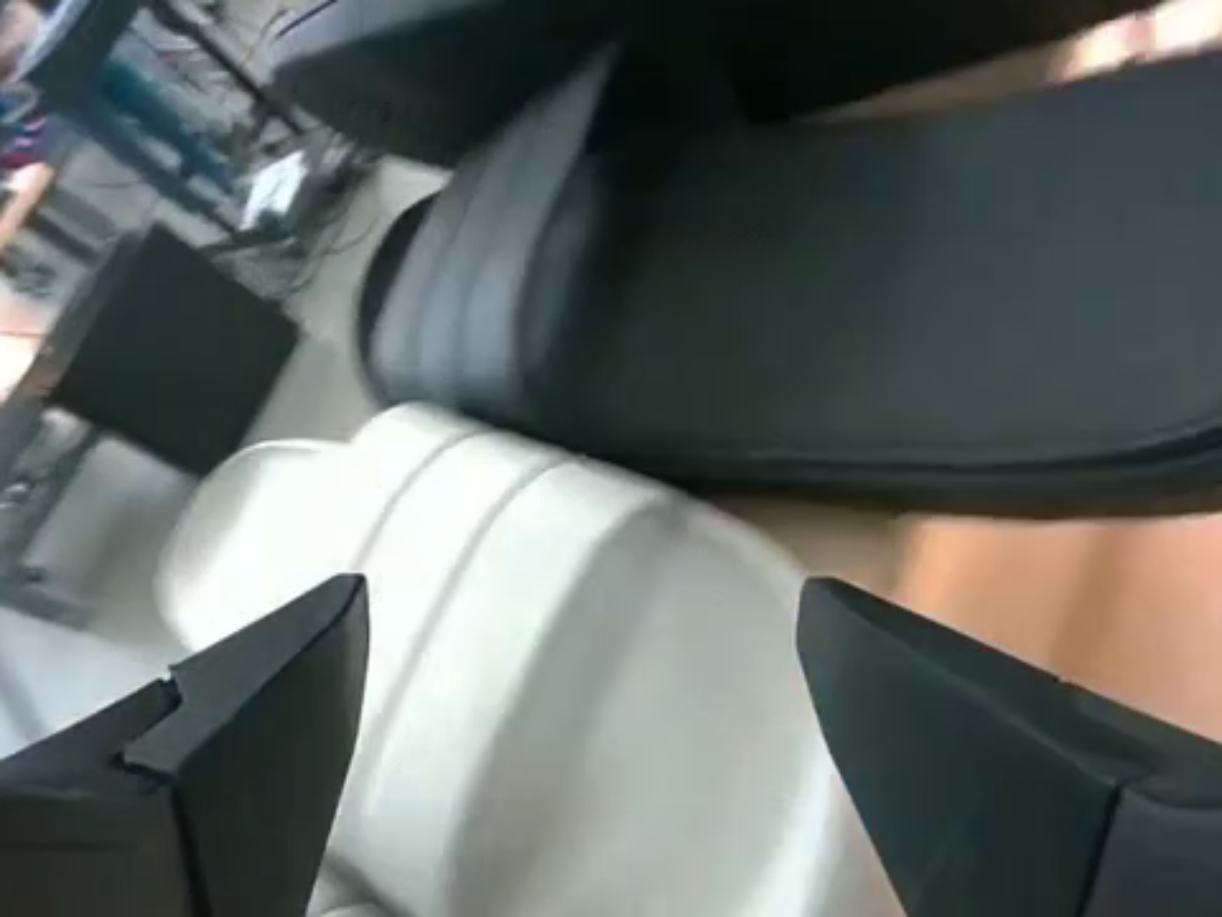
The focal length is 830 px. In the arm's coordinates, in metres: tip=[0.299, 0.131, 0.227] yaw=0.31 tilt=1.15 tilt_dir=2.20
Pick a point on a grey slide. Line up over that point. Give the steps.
Grey slide: at (530, 640)
Spot straight below the gripper: (749, 741)
Offset right in the image ~ -0.025 m
Offset up in the image ~ 0.014 m
Image right, in the arm's axes = (cos(yaw), sin(yaw)) = (cos(0.31), sin(0.31)) = (0.952, 0.305)
Image up, in the arm's axes = (-sin(yaw), cos(yaw)) = (-0.305, 0.952)
Move = offset right * image right + offset up * image up = -0.025 * (0.952, 0.305) + 0.014 * (-0.305, 0.952) = (-0.028, 0.006) m
Goal = tip + move = (0.299, 0.131) + (-0.028, 0.006) = (0.271, 0.137) m
Distance to move = sqrt((-0.028)**2 + 0.006**2) = 0.029 m
Lined up already (within 0.02 m)? 0.029 >= 0.02, so no
